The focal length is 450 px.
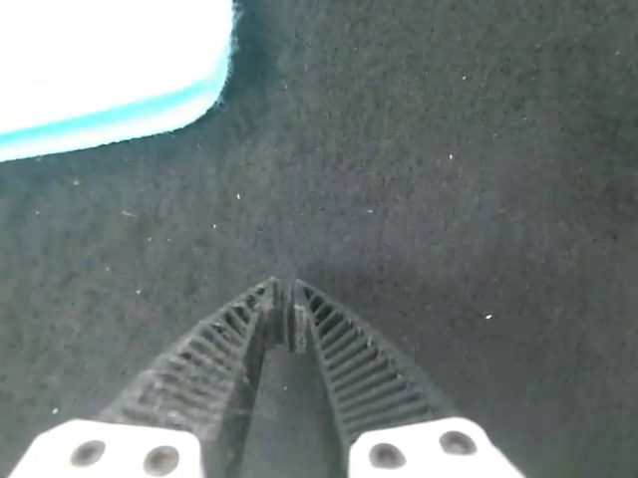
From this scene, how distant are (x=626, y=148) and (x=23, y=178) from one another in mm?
190

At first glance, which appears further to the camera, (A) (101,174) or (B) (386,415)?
(A) (101,174)

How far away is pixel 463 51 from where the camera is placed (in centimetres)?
14.6

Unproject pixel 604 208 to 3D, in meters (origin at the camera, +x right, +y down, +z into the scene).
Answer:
(0.092, -0.008, 0.143)

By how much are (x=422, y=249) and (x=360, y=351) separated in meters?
0.051

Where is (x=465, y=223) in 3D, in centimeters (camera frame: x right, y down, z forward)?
(4.8, -0.3, 14.3)

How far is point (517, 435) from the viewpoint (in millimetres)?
138

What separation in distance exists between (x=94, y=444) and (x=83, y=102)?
0.105 m

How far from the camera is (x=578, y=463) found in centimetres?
13.7

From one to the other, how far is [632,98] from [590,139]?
2.0 centimetres

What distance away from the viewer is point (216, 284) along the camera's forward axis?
14.2 cm

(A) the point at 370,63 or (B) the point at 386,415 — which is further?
(A) the point at 370,63

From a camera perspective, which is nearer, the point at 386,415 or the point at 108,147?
the point at 386,415

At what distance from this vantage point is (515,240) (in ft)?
0.467

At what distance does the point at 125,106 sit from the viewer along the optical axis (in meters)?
0.141

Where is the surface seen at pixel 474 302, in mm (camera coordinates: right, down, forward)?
(50, 21, 141)

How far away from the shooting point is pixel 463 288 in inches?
5.57

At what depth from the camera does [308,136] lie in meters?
0.145

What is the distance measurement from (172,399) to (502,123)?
12.4 cm

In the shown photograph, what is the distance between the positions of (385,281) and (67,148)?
0.107 metres

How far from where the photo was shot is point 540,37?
14.7 centimetres
